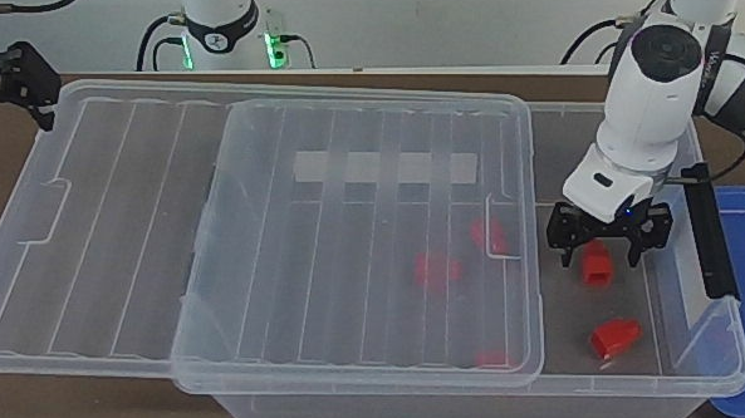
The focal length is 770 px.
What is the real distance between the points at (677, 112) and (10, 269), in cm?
70.1
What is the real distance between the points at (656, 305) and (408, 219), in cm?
35.8
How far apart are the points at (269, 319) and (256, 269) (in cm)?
6.4
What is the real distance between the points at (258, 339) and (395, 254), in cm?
16.8
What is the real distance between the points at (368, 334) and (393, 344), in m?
0.027
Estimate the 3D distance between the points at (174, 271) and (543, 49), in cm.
142.5
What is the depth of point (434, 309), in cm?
79.5
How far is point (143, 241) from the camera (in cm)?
82.8
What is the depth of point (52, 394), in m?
0.920
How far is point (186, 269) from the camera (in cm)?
82.1
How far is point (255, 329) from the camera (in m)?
0.776
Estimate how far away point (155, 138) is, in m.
0.911
